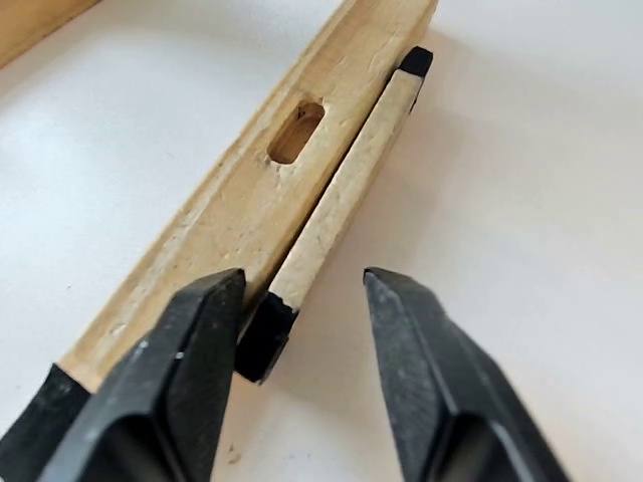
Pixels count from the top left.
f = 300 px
Compared to the spot at pixel (422, 311), how much farther from the lens is the spot at pixel (280, 224) in centimetres? Roughly is fine. Answer in a sentence.
The spot at pixel (280, 224) sits deeper in the scene than the spot at pixel (422, 311), by 3cm.
Is the camera more than 20cm away from the slim crossbar @ (343, 192)? True or false?
false
Along the viewing direction, how far away is the spot at pixel (389, 315) in centimetres? Roughly is fine. Answer in a sentence.
Along the camera's viewing axis, the spot at pixel (389, 315) is 8cm out.
Let me know the depth of the spot at pixel (319, 396). [centimetres] Roughly is fine. Answer in a sentence.
The estimated depth of the spot at pixel (319, 396) from the camera is 10cm.
How far is the slim crossbar @ (343, 192) located from the spot at pixel (422, 311) in centimetres? Roughly is fine. Answer in a sentence.
The 3D distance between the slim crossbar @ (343, 192) and the spot at pixel (422, 311) comes to 5cm.
What's the depth to the spot at pixel (345, 441) in centimetres? Roughly is fine. Answer in a sentence.
From the lens, the spot at pixel (345, 441) is about 10cm away.
